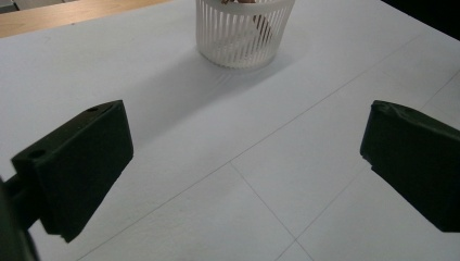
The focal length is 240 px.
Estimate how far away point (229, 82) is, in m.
0.31
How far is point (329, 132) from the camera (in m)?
0.28
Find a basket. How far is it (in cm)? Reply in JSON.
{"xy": [240, 28], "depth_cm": 26.8}
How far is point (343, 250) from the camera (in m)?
0.20
